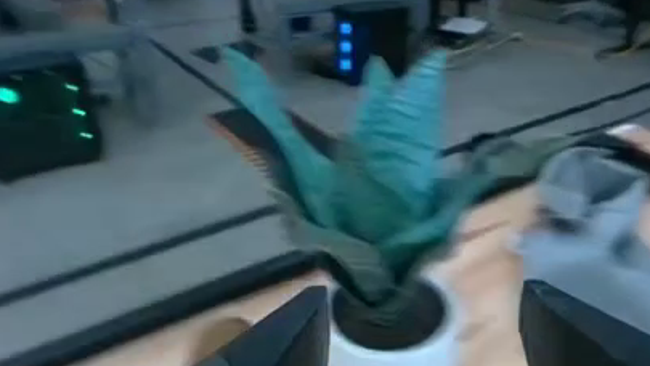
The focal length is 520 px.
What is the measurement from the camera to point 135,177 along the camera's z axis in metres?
2.404

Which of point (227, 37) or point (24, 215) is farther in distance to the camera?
point (227, 37)

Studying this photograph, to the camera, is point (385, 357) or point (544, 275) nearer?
point (385, 357)

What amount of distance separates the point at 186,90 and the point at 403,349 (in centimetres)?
332.3

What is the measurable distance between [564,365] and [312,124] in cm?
288.1

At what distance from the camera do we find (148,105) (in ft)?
10.413

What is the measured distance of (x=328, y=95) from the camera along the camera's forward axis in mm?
3366

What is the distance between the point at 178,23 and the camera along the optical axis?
4.799m

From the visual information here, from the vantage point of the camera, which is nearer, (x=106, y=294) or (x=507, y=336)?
(x=507, y=336)

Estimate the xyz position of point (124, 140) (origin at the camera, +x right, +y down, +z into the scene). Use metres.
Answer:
(-1.014, -0.212, 2.768)

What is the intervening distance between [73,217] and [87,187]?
0.258 metres

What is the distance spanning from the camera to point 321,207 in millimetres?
310

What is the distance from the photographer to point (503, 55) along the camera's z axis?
4.073m

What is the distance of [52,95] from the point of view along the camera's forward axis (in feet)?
8.129

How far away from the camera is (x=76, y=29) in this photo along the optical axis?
270.1cm

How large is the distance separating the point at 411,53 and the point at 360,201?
3740mm

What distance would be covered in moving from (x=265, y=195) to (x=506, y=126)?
4.816 feet

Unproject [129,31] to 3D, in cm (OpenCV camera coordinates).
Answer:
(-98.9, -76.9, 279.8)

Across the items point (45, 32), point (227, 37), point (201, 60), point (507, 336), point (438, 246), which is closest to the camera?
point (438, 246)

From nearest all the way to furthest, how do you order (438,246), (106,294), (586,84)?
(438,246)
(106,294)
(586,84)

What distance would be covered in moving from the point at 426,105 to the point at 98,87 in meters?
3.410

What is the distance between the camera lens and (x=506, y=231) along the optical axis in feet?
1.785

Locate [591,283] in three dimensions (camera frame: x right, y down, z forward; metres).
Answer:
(0.217, 0.081, 0.401)
